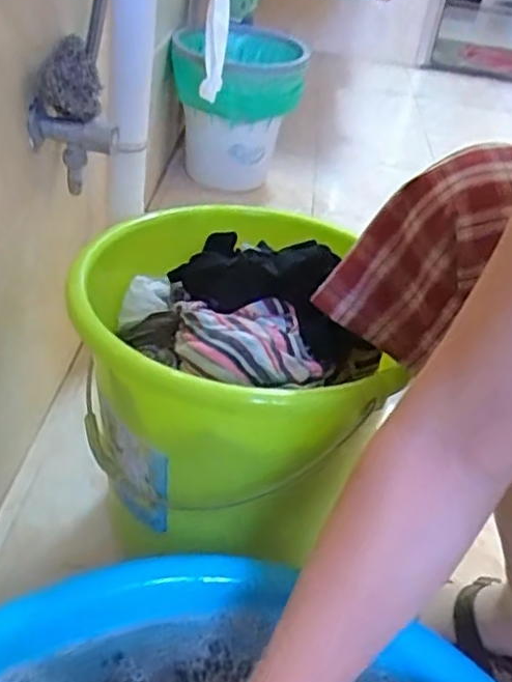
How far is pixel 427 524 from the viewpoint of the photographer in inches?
14.71

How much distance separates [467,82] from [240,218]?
188.4 cm

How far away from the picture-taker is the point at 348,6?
200.8 cm

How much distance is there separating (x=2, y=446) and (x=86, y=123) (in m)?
0.34

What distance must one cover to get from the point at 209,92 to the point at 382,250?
0.73 meters

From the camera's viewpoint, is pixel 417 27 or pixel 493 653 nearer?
pixel 493 653

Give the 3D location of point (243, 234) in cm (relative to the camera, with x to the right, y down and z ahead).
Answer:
(-1.4, -11.1, 72.0)

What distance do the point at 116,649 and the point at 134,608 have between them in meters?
0.03

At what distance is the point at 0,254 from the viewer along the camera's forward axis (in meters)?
0.62

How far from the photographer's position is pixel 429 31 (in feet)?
7.54

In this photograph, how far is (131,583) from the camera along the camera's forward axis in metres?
0.51

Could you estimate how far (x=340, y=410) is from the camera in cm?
50.8

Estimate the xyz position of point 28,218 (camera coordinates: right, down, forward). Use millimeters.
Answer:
(-223, -121, 676)

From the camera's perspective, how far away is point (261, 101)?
129.5 centimetres

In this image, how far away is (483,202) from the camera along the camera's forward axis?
0.42 meters

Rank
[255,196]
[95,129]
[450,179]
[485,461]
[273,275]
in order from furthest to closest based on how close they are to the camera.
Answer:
[255,196]
[95,129]
[273,275]
[450,179]
[485,461]

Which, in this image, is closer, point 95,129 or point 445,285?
point 445,285

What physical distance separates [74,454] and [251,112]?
768 mm

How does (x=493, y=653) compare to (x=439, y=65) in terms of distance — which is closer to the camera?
(x=493, y=653)

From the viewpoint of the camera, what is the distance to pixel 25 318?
2.350 feet

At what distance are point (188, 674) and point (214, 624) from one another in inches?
1.48

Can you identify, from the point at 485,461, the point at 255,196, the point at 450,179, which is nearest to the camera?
the point at 485,461

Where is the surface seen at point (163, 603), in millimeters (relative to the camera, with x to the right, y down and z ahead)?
(-68, 192, 511)
